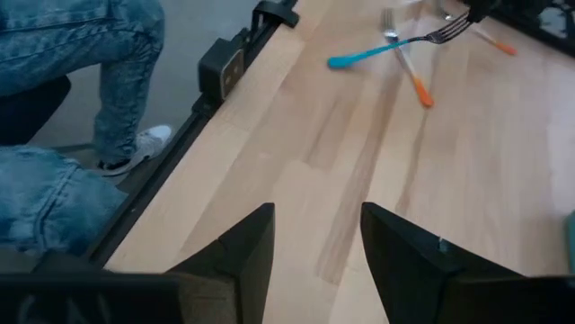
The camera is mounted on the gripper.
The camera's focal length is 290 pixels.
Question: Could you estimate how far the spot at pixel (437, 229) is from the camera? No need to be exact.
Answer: around 31 centimetres

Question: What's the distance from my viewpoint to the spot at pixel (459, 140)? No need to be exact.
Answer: around 38 centimetres

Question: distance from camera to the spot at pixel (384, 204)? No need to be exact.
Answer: around 31 centimetres

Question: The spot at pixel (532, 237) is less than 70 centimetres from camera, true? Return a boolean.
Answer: true

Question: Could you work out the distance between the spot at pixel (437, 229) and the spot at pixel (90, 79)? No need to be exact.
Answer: around 126 centimetres

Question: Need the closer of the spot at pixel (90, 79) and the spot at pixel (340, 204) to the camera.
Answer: the spot at pixel (340, 204)

